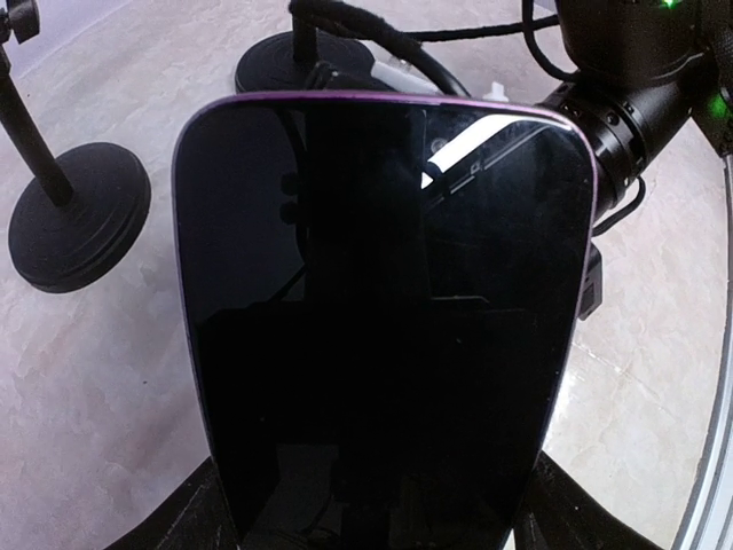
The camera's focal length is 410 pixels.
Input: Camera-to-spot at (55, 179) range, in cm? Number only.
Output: 18.7
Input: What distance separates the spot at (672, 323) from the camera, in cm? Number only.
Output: 22.3
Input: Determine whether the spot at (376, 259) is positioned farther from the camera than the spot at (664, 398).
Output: No.
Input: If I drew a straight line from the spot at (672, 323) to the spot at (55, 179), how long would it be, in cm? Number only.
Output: 40.9
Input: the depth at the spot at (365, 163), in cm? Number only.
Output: 6.2
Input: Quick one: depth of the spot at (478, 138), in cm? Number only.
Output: 6.0
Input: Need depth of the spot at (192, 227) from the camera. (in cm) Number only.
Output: 6.4
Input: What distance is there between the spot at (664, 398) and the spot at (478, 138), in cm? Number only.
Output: 24.1
